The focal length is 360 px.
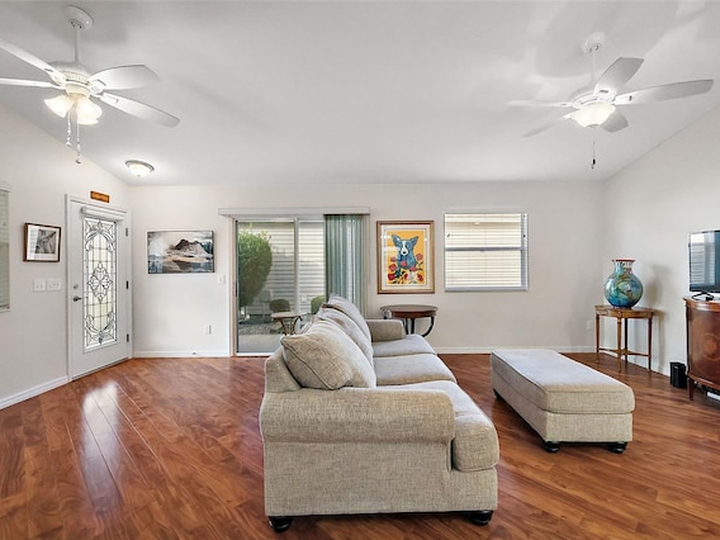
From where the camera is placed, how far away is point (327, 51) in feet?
8.59

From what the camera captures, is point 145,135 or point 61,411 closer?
point 61,411

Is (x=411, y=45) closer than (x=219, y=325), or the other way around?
(x=411, y=45)

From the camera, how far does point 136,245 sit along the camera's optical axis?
499 centimetres

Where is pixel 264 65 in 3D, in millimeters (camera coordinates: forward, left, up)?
(2763, 724, 1559)

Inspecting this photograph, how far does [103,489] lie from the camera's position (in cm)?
203

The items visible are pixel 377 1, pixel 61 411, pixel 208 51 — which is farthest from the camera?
pixel 61 411

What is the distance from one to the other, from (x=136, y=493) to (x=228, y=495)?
51cm

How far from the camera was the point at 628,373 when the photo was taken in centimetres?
391

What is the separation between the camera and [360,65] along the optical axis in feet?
9.03

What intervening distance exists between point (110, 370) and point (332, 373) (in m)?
3.97

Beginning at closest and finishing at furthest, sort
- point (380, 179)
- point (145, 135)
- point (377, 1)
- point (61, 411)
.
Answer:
point (377, 1) → point (61, 411) → point (145, 135) → point (380, 179)

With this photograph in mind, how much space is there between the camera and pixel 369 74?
2.85 m

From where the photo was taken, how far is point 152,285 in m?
5.00

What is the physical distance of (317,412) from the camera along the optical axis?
5.28ft

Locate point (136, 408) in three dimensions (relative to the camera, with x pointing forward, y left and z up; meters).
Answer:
(3.19, 1.94, -1.21)

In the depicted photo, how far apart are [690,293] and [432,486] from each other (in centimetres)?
361

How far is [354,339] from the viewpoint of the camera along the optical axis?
2567mm

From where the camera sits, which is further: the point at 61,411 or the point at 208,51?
the point at 61,411

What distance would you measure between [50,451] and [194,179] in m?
3.33

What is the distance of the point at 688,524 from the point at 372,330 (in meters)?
2.62

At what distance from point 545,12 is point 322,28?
145 centimetres

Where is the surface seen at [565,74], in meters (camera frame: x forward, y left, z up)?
(2.78, -1.62, 1.54)
